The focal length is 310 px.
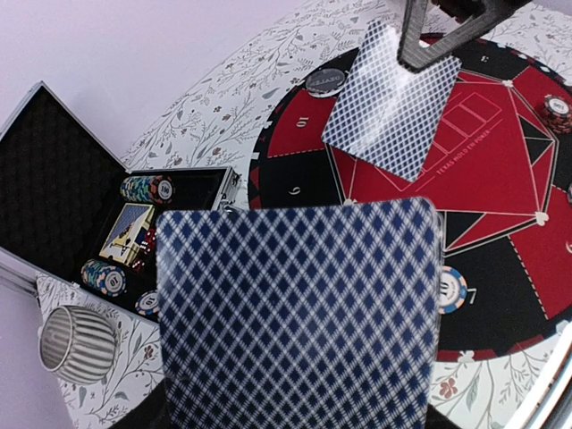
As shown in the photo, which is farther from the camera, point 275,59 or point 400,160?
point 275,59

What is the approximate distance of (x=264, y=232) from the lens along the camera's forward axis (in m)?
0.064

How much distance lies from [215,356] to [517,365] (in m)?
0.255

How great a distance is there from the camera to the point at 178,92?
1.886 feet

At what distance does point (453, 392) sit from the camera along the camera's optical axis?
189 mm

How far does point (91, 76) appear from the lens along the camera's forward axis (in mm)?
439

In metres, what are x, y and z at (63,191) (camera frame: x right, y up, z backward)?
(-0.301, 0.026, -0.341)

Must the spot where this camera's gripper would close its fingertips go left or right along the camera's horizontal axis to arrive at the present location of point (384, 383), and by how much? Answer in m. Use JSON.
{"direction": "right", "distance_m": 0.020}

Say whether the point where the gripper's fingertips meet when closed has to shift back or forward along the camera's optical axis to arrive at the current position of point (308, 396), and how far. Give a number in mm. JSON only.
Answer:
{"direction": "back", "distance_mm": 38}

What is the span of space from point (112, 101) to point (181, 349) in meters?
0.576

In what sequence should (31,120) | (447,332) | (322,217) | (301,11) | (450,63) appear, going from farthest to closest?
(301,11) > (31,120) > (447,332) > (450,63) > (322,217)

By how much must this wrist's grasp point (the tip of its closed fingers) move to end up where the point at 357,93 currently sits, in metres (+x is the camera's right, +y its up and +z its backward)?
(0.043, 0.120, -0.072)

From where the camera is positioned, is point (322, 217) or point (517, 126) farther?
point (517, 126)

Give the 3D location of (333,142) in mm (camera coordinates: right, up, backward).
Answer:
(29, 40, -173)

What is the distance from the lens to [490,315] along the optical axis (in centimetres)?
20.7

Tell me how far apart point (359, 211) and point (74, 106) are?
0.582 meters

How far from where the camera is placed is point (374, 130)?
168mm

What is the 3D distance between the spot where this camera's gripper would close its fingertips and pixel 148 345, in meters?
0.291

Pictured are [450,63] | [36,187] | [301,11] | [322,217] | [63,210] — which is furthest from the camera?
[301,11]

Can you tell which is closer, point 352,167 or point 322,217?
point 322,217

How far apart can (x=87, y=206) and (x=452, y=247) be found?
46.5 cm

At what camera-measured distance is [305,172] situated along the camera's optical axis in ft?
1.165

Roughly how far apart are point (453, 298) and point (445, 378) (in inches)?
2.65

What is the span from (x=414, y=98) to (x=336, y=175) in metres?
0.180

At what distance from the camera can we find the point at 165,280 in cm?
6.4

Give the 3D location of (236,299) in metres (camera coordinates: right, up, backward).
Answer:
(-0.010, -0.019, -0.062)

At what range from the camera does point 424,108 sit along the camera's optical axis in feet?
0.519
